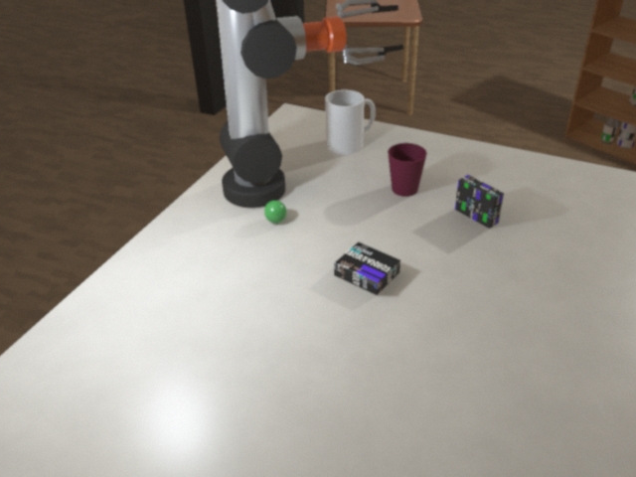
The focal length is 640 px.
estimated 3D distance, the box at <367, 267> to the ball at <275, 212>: 225 mm
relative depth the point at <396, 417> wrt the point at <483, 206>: -316 mm
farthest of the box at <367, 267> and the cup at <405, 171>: the cup
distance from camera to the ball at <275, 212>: 1193 mm
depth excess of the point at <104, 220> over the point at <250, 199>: 1229 mm
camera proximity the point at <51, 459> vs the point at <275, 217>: the point at <51, 459>
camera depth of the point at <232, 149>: 1202 mm
